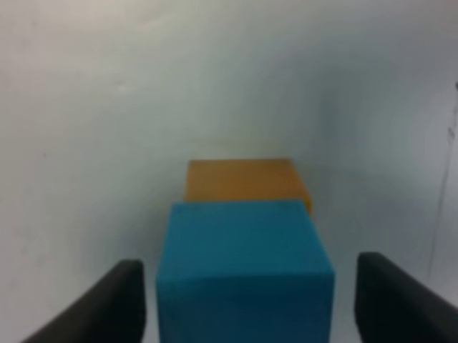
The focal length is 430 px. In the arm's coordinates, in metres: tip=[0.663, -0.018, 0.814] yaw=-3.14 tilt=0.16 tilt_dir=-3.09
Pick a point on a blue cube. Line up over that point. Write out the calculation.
Blue cube: pixel (245, 274)
Where the gripper would land: (244, 284)
Offset right in the picture ≈ -0.002 m
Offset up in the picture ≈ 0.012 m
Picture right, in the arm's axes = (cos(yaw), sin(yaw)) = (cos(-3.14), sin(-3.14)) = (-1.000, -0.002)
Picture up, in the arm's axes = (-sin(yaw), cos(yaw)) = (0.002, -1.000)
Move = offset right × picture right + offset up × picture up = -0.002 × (-1.000, -0.002) + 0.012 × (0.002, -1.000) = (0.002, -0.012) m
New position = tip + move = (0.663, -0.018) + (0.002, -0.012) = (0.665, -0.030) m
Distance to move = √(0.002² + (-0.012)²) = 0.012 m
Already lined up (within 0.02 m)? 0.012 < 0.02, so yes
